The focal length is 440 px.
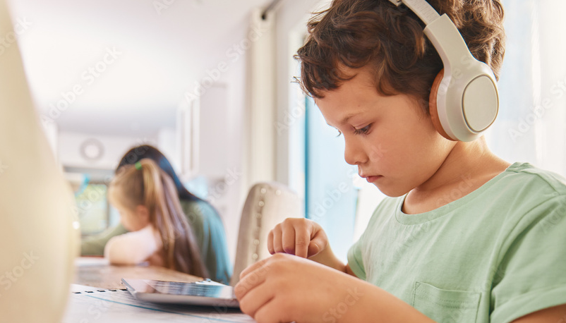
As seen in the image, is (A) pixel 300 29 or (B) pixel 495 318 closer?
(B) pixel 495 318

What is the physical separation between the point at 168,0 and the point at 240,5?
1.53ft

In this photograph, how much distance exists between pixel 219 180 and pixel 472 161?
3.64m

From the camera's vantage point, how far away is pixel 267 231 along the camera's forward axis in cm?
162

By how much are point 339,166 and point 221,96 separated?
224 cm

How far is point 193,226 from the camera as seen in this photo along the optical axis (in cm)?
232

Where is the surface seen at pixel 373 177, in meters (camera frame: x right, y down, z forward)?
(0.14, 0.03, 0.72)

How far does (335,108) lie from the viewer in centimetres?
68

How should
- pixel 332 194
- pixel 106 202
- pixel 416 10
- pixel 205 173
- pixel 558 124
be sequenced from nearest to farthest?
pixel 416 10 → pixel 558 124 → pixel 332 194 → pixel 205 173 → pixel 106 202

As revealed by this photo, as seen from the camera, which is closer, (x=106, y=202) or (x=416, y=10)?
(x=416, y=10)

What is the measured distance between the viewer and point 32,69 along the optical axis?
3861 mm

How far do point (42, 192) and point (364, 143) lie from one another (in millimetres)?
508

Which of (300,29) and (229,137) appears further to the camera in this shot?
(229,137)

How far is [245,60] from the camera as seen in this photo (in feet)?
10.6

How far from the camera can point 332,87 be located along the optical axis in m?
0.68

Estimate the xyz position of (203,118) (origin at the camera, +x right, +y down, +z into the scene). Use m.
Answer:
(-0.74, -0.40, 4.11)

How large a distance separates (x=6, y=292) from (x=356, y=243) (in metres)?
0.79

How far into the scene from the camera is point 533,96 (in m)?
1.17

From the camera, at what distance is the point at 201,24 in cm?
319

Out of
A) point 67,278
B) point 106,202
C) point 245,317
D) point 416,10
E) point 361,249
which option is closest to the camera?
point 67,278

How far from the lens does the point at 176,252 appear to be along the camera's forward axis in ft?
6.80

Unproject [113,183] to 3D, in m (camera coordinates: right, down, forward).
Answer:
(-0.90, 0.11, 2.34)

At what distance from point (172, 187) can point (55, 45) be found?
197 cm
